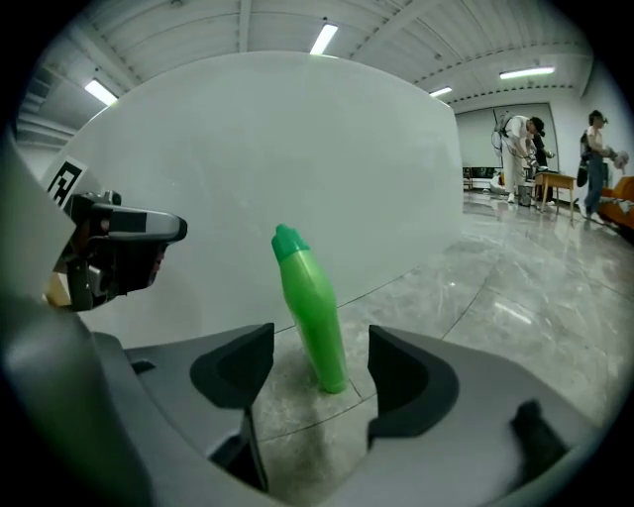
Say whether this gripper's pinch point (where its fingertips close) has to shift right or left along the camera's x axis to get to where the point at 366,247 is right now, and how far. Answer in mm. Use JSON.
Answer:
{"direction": "right", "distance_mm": 115}

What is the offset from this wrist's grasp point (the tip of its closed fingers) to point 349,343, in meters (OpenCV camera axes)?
(0.064, 0.122, 0.156)

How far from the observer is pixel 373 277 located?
378 mm

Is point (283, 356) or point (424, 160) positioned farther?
point (424, 160)

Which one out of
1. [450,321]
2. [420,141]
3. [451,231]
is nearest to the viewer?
[450,321]

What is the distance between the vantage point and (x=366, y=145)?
258 mm

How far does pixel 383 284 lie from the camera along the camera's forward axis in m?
0.399

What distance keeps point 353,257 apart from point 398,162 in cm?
25.3

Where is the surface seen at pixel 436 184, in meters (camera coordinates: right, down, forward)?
(0.362, -0.212, 0.373)

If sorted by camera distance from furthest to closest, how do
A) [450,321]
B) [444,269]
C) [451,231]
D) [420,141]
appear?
1. [451,231]
2. [444,269]
3. [420,141]
4. [450,321]

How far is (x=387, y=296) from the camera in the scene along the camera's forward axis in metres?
0.355

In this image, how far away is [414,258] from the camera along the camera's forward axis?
0.423 m

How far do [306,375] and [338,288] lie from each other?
196 mm

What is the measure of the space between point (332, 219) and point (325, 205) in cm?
3.1

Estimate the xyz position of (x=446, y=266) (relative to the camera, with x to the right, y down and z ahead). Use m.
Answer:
(0.408, 0.045, 0.399)

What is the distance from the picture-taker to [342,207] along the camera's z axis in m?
0.288

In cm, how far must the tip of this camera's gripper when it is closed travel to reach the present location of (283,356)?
22.9

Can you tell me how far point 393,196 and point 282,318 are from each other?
0.396m

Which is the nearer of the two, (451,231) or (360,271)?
(360,271)

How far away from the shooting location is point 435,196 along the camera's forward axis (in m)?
0.385

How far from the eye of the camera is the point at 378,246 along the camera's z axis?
35.4 cm

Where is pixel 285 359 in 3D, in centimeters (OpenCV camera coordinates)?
(-6.7, 21.1, 25.5)

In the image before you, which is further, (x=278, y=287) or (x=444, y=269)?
(x=444, y=269)

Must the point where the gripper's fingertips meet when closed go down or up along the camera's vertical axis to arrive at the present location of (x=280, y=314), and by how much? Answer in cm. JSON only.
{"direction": "down", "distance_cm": 9.3}

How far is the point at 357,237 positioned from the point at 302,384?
306 millimetres

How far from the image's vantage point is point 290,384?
0.207 meters

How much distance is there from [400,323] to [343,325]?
12.2 centimetres
